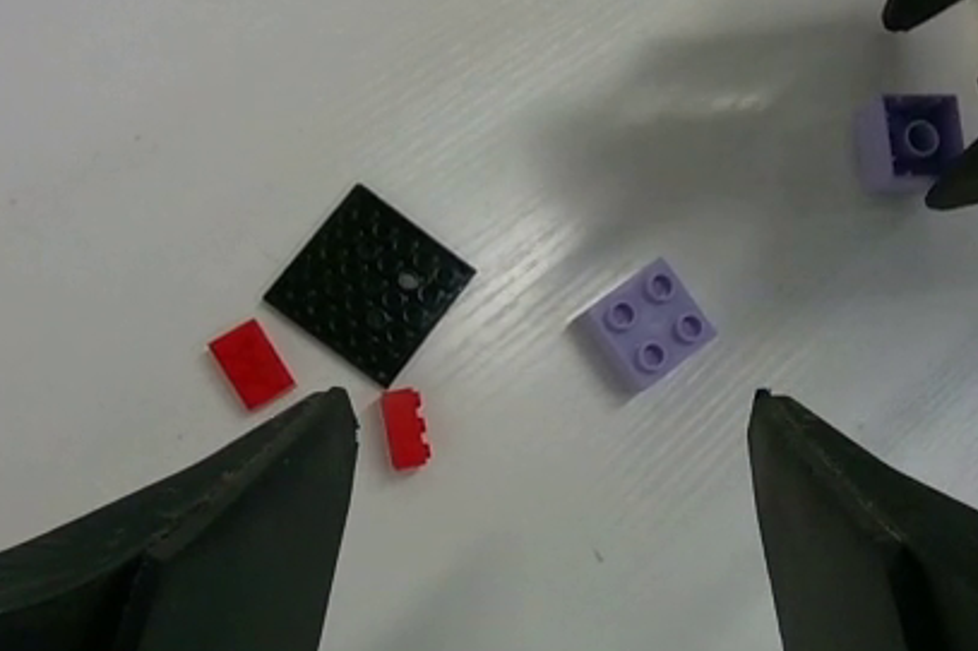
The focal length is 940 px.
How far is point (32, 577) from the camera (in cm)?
7.9
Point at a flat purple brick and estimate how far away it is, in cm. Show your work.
Pixel: (652, 325)
Edge pixels: (613, 290), (672, 368)
Apparent span = √((672 − 613)² + (368 − 290)²) = 98 px
True span ≈ 3.1 cm
Depth = focal length × true span ÷ apparent span = 940 × 3.1 ÷ 98 = 29.7 cm
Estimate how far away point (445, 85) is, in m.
0.32
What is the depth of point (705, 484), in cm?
31.3
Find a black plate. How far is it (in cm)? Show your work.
Pixel: (371, 279)
Edge pixels: (325, 344), (414, 225)
Apparent span = √((414 − 325)² + (344 − 225)²) = 149 px
True span ≈ 4.7 cm
Depth = focal length × true span ÷ apparent span = 940 × 4.7 ÷ 149 = 29.7 cm
